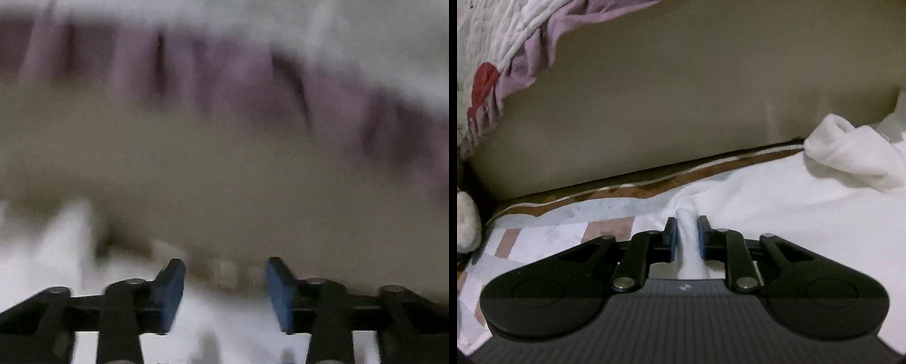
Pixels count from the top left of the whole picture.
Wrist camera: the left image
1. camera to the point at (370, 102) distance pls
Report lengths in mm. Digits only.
200
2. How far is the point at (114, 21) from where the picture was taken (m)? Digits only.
0.205
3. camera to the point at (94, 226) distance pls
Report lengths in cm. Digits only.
31.8
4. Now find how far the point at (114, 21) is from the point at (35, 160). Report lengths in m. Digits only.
0.177
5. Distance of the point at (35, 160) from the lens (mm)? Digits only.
313
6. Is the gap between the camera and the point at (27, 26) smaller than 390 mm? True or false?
true
